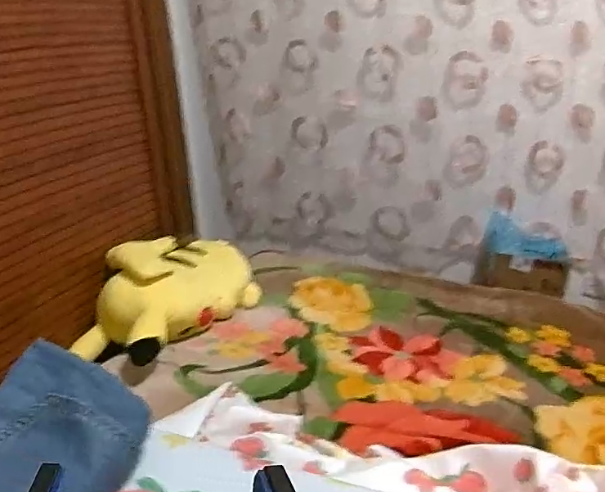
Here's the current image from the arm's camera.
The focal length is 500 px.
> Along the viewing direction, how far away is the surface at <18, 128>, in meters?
0.800
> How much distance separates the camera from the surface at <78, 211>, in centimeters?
95.8
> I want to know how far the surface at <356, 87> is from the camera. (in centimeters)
187.6
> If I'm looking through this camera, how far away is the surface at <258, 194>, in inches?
85.2
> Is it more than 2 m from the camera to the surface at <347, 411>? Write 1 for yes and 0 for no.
0
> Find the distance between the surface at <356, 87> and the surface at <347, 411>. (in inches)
54.1
